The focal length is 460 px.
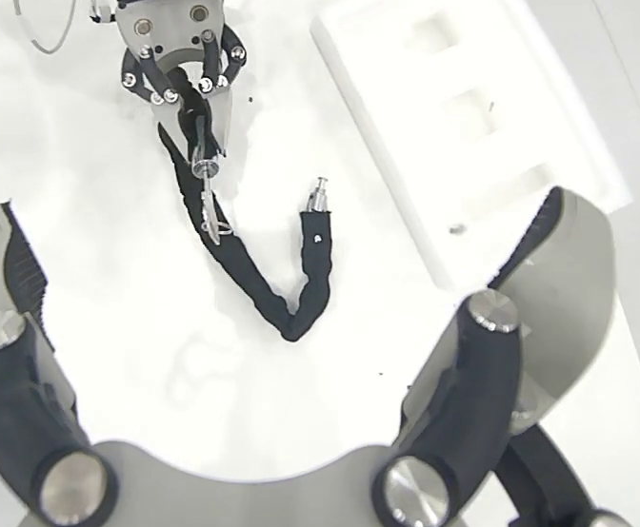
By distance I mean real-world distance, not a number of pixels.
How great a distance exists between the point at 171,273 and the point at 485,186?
1.049 feet

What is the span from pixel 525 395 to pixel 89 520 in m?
0.073

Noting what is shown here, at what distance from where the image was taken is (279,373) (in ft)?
1.526

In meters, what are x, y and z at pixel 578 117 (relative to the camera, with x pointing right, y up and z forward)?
(0.259, 0.146, 0.459)

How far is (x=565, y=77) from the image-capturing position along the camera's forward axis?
456 millimetres

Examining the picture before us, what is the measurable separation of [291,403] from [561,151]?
0.363 metres

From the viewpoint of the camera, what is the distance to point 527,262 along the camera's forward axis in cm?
8.9

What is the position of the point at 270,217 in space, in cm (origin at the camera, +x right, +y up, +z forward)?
(-5.3, 4.7, 45.9)

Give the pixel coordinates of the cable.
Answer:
[277,303]

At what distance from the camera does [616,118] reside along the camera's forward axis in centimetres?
114.1

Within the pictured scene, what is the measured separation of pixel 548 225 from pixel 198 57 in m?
0.266

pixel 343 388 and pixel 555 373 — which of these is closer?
pixel 555 373

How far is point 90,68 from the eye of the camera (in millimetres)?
424

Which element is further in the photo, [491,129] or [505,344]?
[491,129]

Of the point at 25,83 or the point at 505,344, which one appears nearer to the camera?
the point at 505,344

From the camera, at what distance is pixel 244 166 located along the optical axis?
1.486 feet

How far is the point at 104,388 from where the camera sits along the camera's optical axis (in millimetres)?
443

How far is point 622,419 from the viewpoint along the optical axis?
0.512 m
